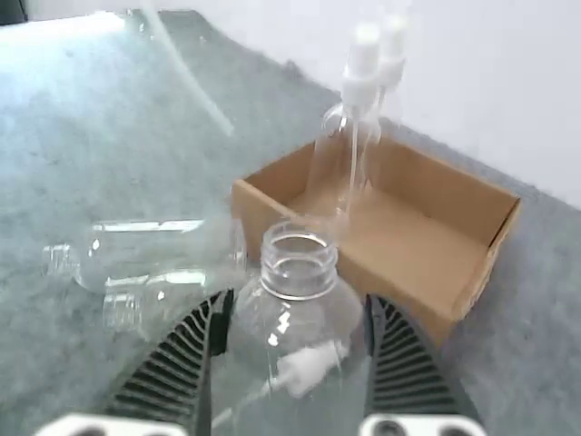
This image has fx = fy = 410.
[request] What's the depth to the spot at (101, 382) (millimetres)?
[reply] 209 mm
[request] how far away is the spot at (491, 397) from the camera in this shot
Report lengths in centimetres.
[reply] 23.9 cm
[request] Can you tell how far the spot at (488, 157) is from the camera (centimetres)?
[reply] 46.0 cm
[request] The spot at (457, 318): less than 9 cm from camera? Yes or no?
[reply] no
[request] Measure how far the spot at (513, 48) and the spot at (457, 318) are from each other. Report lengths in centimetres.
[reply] 31.8 cm
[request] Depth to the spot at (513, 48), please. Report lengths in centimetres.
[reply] 40.1 cm
